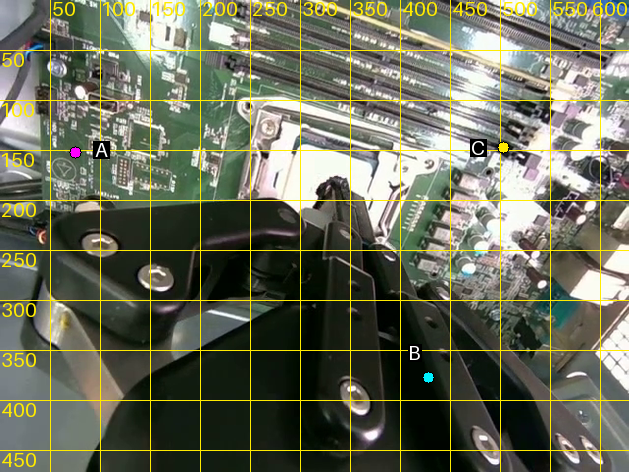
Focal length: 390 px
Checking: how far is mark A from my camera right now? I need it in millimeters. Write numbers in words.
One hundred ninety-eight millimetres.
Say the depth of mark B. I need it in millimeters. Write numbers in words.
Seventy-seven millimetres.
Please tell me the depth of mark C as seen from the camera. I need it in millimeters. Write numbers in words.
One hundred eighty-eight millimetres.
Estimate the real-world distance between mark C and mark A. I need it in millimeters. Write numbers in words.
Two hundred fifteen millimetres.
